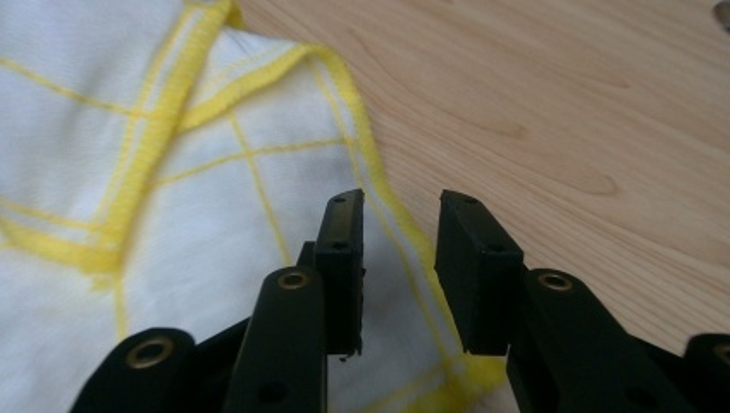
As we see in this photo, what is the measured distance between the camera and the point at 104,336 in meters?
0.088

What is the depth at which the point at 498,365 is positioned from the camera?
0.311 ft

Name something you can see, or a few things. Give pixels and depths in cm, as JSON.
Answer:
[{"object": "cloth", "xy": [155, 198], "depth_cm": 11.3}]

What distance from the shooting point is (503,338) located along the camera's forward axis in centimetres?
7.7

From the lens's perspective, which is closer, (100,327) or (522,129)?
(100,327)

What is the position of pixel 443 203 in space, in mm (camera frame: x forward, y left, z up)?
(99, -21, 1)

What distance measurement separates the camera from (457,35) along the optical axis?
19.0 centimetres

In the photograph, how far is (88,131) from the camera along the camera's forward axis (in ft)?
0.412

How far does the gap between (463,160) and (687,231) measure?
0.284ft

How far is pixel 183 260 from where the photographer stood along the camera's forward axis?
98 millimetres

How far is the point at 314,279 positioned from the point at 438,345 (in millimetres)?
60

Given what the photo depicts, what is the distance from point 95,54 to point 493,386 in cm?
18.6

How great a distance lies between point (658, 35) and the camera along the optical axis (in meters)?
0.200

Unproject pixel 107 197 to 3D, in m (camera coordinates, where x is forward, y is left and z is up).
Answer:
(0.109, 0.075, 0.003)

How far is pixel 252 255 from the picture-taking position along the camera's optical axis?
0.100 metres

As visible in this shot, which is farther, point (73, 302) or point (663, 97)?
point (663, 97)

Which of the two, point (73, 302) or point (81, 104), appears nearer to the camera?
point (73, 302)

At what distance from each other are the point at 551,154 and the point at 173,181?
14.4 centimetres
